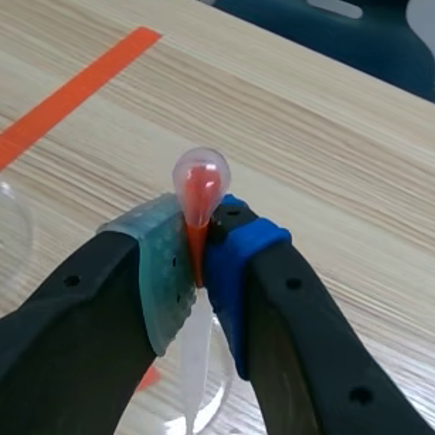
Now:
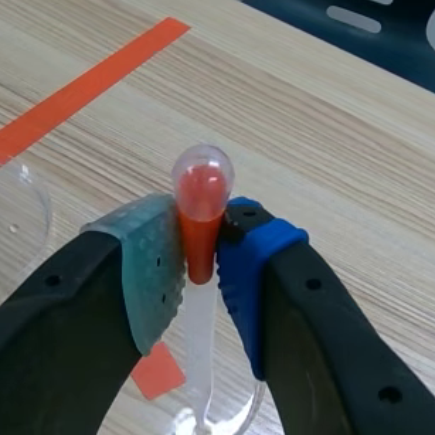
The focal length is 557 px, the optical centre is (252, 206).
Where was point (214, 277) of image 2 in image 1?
moved
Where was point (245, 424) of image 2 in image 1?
[215, 414]
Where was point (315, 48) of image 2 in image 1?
[283, 50]
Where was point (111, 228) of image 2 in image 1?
on the gripper
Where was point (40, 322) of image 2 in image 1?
on the gripper
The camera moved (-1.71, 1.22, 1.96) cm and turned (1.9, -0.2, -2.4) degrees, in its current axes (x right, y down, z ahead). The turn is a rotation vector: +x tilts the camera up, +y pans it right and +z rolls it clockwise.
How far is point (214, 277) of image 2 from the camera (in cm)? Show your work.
In image 1: it moved, so can't triangulate
Depth ≈ 12.3 cm
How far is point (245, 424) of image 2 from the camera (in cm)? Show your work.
In image 1: (215, 414)
Lens distortion: small
Without the rotation = (215, 414) rotated by (-1.9, 0.2, 2.4) degrees = (207, 434)
Shift in x = 207 − 245 = -38 px
Pixels from centre = 207 − 252 = -45 px
Depth = (focal length × move right − pixels from centre × move ahead) / shift = (557 × (-1.71) − (-45) × 1.96) / (-38) = (-952.47 − (-88.2)) / (-38) = -864.27 / (-38) = 22.7 cm
